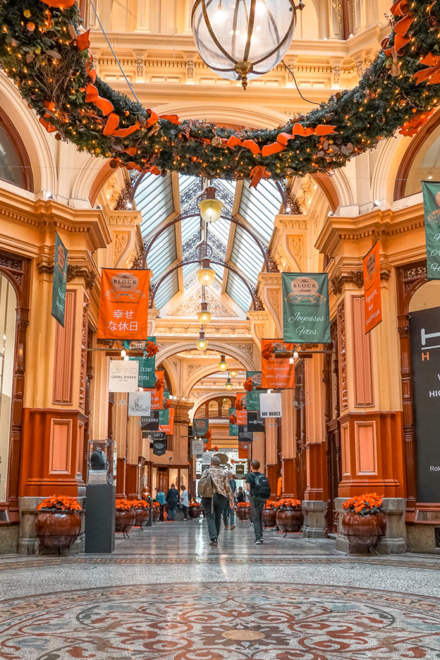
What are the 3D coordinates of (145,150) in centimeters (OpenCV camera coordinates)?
(-73, -177, 666)

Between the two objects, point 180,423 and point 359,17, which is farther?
point 180,423

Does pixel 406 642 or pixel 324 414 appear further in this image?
pixel 324 414

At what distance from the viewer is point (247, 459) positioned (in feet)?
149

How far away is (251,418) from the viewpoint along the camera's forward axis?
21484mm

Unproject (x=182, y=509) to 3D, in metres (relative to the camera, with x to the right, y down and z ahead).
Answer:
(-1.60, 7.67, 28.83)

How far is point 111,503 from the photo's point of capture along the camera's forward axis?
10.2m

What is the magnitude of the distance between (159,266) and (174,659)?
24.4m

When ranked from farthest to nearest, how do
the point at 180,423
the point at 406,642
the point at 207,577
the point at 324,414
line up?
the point at 180,423
the point at 324,414
the point at 207,577
the point at 406,642

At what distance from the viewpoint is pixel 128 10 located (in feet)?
40.7

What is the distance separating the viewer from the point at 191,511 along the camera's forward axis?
28.9 m

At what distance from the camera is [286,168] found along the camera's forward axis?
696cm

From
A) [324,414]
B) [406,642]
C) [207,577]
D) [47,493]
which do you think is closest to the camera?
[406,642]

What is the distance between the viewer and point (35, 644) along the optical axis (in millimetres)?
3686

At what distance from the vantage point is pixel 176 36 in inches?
476

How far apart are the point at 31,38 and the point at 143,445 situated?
26609 millimetres

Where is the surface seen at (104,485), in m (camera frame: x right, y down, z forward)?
(-1.74, 2.35, 10.19)

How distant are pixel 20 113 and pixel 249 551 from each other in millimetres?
8045

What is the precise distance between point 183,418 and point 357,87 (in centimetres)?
3105

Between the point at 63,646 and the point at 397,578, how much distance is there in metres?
4.28

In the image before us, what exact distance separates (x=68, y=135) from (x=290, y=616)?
4.56 metres

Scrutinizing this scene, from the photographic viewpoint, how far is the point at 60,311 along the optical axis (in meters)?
10.1

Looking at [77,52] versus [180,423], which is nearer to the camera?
[77,52]
